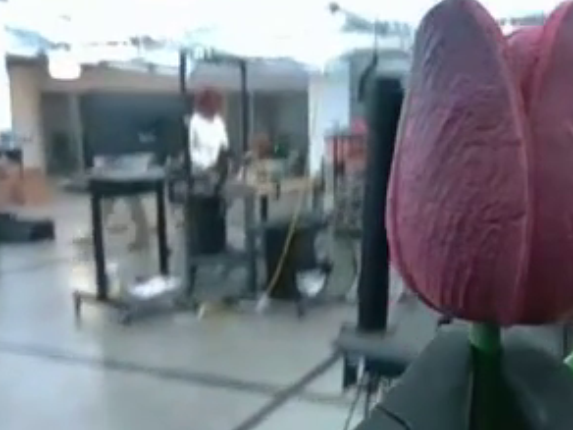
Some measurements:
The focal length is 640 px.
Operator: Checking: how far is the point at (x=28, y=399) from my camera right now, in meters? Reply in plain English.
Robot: The point at (x=28, y=399) has a depth from the camera of 3.222 m.
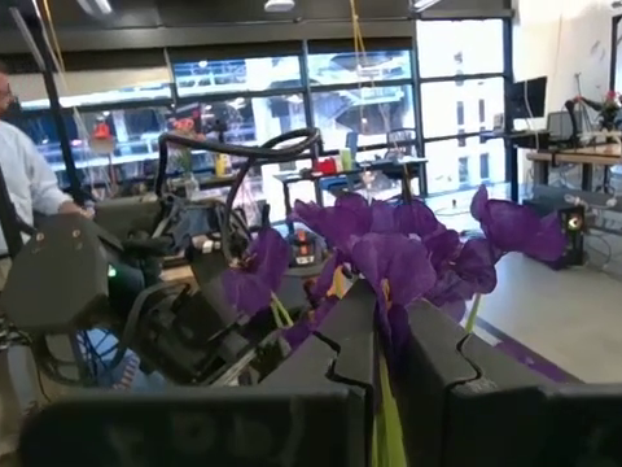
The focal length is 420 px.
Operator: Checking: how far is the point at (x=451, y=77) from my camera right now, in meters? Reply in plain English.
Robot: The point at (x=451, y=77) has a depth from the camera of 4.837 m.
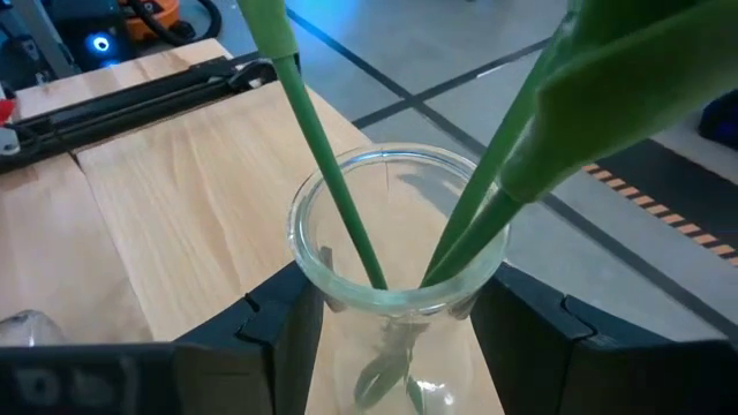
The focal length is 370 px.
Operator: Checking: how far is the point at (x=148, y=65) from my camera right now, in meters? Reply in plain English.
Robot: The point at (x=148, y=65) has a depth from the camera of 0.626 m.
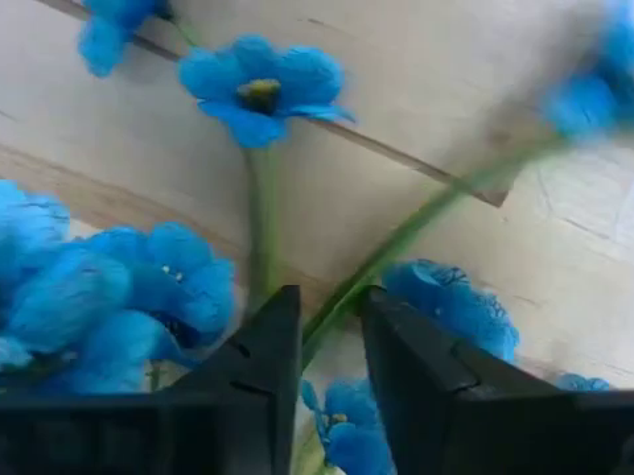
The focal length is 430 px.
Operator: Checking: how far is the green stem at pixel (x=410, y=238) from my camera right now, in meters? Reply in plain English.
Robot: The green stem at pixel (x=410, y=238) has a depth from the camera of 0.102 m.
